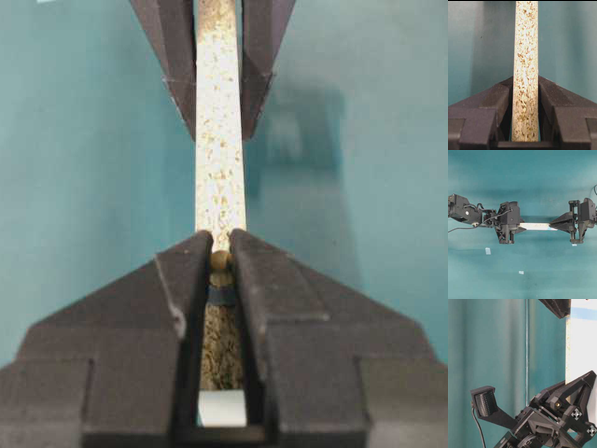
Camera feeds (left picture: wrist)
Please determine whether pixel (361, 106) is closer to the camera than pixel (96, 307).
No.
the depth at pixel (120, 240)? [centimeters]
21.0cm.
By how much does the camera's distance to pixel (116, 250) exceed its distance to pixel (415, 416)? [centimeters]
13.1cm.
